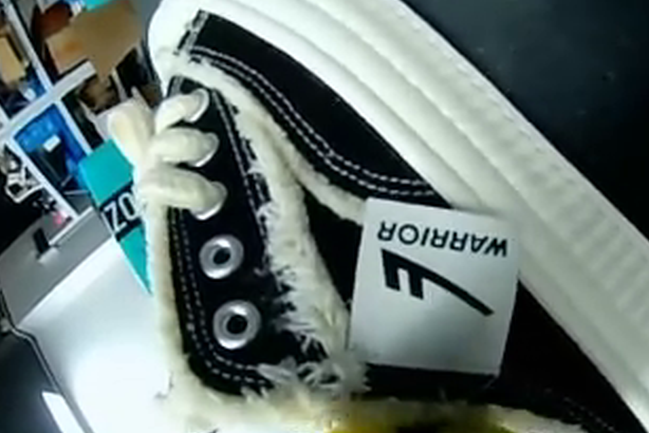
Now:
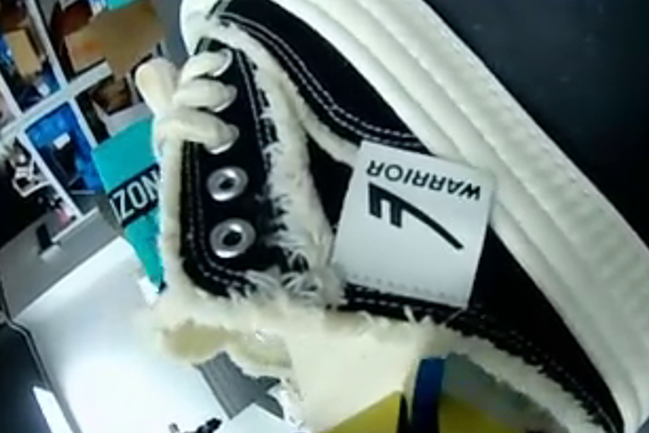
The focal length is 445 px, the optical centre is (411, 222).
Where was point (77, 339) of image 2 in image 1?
[83, 340]
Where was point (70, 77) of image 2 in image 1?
[55, 79]
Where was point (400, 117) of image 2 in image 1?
[405, 159]
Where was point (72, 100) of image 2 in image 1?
[59, 101]
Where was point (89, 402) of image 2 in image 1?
[100, 403]
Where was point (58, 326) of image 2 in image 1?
[62, 328]
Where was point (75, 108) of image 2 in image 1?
[62, 110]
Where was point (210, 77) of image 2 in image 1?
[186, 124]
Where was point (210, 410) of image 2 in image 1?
hidden
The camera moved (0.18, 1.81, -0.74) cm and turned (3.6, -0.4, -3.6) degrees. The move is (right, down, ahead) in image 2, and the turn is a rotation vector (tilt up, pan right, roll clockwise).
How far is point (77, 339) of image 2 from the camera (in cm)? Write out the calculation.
Same point in image 1: (83, 340)
Lens distortion: too large to triangulate
Estimated depth: about 290.7 cm
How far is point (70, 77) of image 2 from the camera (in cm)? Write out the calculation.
Same point in image 1: (55, 79)
Lens distortion: too large to triangulate
Estimated depth: about 221.7 cm
